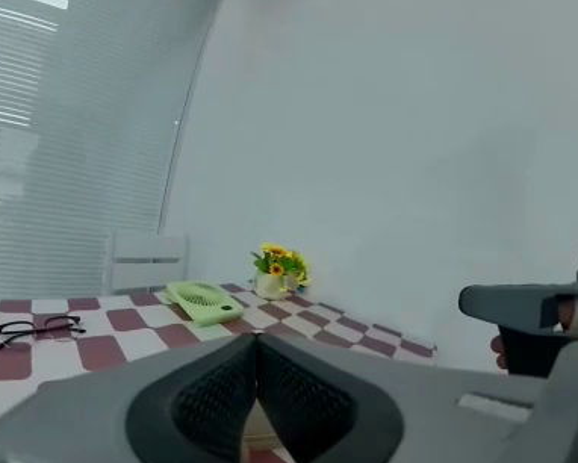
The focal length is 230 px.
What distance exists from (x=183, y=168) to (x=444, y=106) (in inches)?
39.40

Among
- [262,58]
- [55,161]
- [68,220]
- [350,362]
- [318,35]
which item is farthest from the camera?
[262,58]

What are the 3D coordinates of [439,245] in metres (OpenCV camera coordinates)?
(0.398, 0.039, 0.560)

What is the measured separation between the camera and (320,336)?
494 millimetres

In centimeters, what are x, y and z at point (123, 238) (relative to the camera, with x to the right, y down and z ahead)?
(-63.3, 3.0, 73.9)

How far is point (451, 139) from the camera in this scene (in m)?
0.55

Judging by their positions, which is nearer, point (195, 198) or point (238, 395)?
point (238, 395)

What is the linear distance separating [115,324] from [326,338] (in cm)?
43.0

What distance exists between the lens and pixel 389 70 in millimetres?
648

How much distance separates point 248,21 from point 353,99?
2.843 ft

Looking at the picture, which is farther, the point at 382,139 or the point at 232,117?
the point at 232,117

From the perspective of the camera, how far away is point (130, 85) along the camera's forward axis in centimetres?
67.4

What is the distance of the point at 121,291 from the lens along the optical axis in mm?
762

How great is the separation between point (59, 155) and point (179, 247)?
0.62 m

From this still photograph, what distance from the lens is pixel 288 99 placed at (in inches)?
32.53

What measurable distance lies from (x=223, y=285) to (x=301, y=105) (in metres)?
0.71

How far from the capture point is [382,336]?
0.55m

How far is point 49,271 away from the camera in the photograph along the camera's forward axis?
0.56 meters

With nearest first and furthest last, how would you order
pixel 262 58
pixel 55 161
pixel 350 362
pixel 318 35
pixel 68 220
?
pixel 350 362 < pixel 55 161 < pixel 68 220 < pixel 318 35 < pixel 262 58

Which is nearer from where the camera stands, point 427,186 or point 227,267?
point 427,186

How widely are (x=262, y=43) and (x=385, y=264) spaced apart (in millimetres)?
1107

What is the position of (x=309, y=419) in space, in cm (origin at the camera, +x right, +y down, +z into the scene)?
(0.9, 6.9, 7.1)

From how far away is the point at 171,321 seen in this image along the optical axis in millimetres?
397
